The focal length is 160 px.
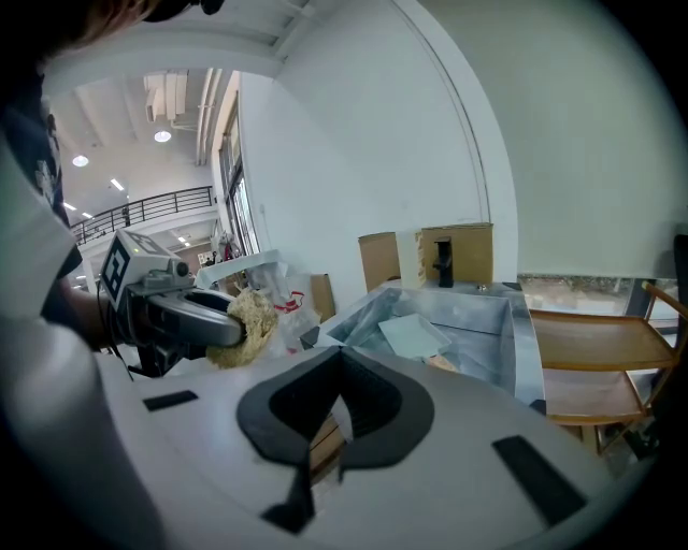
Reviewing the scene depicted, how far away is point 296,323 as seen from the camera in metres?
0.881

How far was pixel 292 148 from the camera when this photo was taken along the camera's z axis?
41.83 inches

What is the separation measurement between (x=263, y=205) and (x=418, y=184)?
5.495ft

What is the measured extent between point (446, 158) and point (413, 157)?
0.453 ft

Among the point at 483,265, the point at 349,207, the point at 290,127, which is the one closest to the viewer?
the point at 483,265

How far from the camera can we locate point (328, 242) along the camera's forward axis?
1077 millimetres

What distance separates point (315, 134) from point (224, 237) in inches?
161.16

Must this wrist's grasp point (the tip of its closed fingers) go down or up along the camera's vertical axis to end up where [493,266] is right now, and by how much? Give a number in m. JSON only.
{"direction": "up", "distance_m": 0.062}

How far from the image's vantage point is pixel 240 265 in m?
1.055

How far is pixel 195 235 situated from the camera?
4014mm

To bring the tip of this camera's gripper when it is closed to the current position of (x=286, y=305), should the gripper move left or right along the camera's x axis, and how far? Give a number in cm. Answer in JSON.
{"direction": "left", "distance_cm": 34.9}

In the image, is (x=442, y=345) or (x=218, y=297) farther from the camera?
(x=442, y=345)

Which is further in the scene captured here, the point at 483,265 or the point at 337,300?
the point at 337,300

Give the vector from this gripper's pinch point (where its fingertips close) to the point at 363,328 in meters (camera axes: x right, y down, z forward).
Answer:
(0.070, 0.144, 0.420)

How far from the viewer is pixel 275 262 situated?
4.168 ft

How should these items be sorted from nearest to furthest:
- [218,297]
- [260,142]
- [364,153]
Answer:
[218,297], [364,153], [260,142]

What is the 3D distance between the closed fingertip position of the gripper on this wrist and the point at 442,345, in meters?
0.469

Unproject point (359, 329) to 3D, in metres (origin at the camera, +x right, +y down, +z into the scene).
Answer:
(0.047, 0.194, 0.509)

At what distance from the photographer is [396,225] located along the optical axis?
28.28 inches

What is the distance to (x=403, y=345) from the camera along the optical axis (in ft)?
1.539

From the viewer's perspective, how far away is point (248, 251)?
3.431 meters

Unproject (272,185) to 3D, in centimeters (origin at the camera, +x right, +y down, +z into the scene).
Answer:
(-71.5, -83.3, 142.4)

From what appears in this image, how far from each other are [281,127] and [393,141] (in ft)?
3.708

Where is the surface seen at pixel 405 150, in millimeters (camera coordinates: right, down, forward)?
(258, -505, 578)

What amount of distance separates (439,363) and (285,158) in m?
1.593

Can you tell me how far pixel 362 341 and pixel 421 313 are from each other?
0.242m

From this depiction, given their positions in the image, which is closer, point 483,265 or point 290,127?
point 483,265
